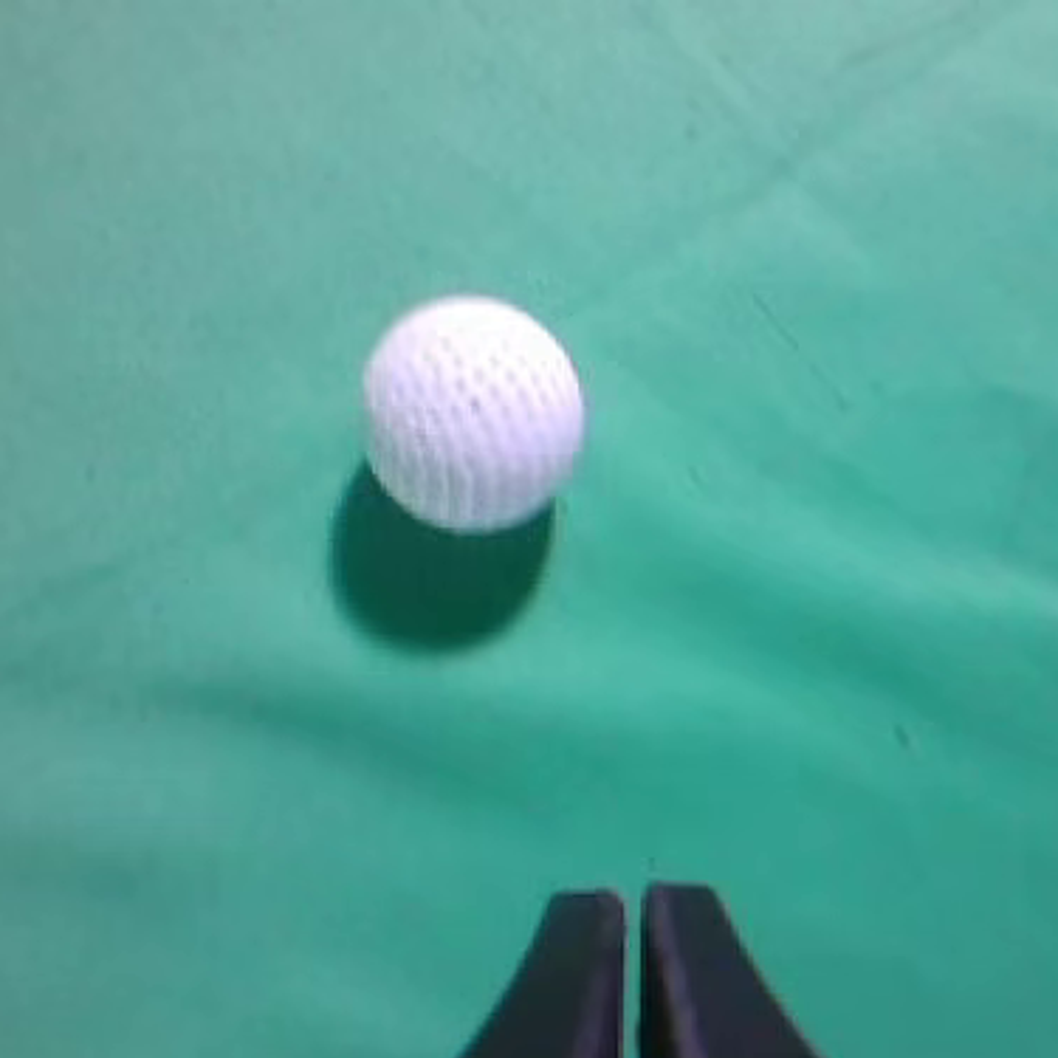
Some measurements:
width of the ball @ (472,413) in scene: 3.8 centimeters
